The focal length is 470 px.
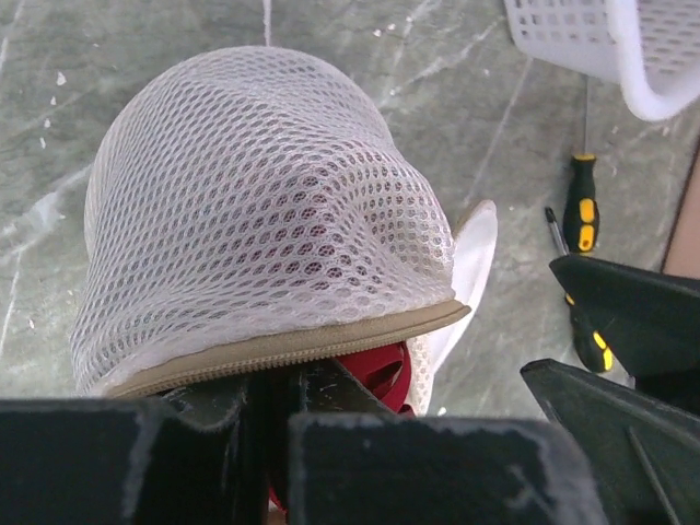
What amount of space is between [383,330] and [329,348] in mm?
14

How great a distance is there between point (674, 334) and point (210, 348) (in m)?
0.22

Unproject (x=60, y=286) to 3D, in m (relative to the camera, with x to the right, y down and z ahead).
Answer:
(-0.147, 0.012, 0.226)

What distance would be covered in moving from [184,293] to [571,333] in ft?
1.53

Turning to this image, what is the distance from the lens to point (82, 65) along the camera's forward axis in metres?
0.20

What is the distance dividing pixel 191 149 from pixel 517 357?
1.317 ft

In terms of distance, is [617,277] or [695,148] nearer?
[617,277]

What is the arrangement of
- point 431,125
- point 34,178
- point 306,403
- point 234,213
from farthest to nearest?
point 431,125, point 34,178, point 234,213, point 306,403

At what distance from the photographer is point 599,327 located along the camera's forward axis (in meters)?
0.24

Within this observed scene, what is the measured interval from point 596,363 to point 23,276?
0.49 meters

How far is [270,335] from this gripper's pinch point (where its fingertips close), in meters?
0.06

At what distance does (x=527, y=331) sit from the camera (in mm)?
448

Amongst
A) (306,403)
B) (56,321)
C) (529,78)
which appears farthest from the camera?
(529,78)

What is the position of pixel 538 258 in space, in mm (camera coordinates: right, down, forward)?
(162, -3, 423)

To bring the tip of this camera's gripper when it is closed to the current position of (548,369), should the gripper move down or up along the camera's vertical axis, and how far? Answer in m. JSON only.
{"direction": "down", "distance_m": 0.019}

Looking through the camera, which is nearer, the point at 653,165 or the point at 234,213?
the point at 234,213

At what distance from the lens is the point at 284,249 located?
10.4 cm

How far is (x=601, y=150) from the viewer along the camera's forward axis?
423 mm

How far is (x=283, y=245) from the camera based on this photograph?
10.4 centimetres

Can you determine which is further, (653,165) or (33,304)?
(653,165)

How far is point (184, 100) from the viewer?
5.33 inches

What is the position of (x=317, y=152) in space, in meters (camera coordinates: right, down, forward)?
(-0.008, -0.027, 0.118)

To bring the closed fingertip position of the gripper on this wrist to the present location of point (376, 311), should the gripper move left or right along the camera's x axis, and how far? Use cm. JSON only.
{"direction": "right", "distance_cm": 2.5}

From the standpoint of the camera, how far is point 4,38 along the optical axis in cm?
18.7

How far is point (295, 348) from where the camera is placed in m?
0.09

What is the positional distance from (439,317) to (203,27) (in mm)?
196

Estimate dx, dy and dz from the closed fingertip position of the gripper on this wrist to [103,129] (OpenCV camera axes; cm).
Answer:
(-9.9, -8.2, 6.8)
